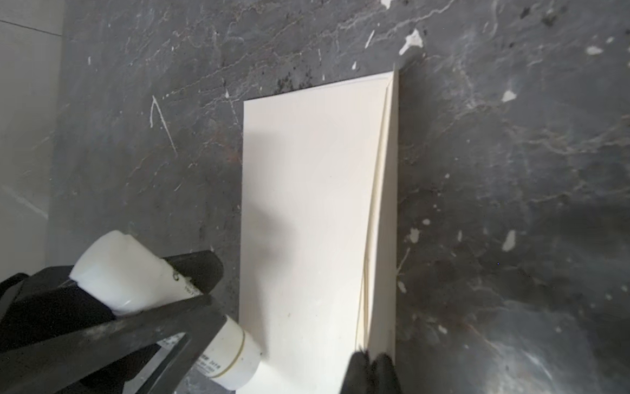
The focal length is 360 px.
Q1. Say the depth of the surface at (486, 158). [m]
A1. 0.118 m

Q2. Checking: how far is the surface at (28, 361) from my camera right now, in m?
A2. 0.152 m

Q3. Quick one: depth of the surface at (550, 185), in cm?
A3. 10.3 cm

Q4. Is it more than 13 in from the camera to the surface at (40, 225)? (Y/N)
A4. Y

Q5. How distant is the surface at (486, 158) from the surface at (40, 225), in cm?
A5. 74.3 cm

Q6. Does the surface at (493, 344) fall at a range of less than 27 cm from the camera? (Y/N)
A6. Y

